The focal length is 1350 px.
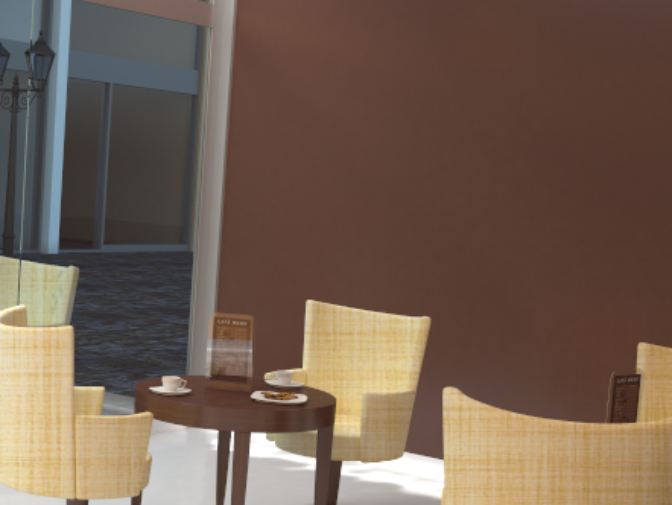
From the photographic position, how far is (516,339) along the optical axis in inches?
290

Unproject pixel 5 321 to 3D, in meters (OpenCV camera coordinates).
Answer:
(-1.34, 0.28, 5.36)

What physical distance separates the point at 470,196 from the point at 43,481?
3.33 meters

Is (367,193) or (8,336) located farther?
(367,193)

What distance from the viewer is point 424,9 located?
7687mm

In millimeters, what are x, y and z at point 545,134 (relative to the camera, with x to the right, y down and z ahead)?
(1089, -615, 7276)

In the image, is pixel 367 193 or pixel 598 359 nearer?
pixel 598 359

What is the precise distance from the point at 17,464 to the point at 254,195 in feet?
11.6

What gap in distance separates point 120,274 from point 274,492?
5.56ft

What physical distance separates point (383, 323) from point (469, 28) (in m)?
1.85

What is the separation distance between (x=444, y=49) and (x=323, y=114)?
858 mm

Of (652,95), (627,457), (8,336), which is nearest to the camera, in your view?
(627,457)

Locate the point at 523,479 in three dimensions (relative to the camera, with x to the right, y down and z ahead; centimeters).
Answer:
(54, 65, 391)

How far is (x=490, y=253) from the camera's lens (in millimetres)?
7458

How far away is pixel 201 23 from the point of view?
27.0 feet

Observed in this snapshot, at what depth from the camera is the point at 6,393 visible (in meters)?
5.06

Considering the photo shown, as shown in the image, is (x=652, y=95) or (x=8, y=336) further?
(x=652, y=95)

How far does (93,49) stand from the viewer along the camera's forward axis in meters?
7.43

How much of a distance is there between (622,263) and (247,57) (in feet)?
8.88

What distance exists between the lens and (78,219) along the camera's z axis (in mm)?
7442

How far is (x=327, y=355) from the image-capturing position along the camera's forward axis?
674 cm

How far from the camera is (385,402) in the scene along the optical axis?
6.14m

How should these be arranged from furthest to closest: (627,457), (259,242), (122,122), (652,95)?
(259,242), (122,122), (652,95), (627,457)
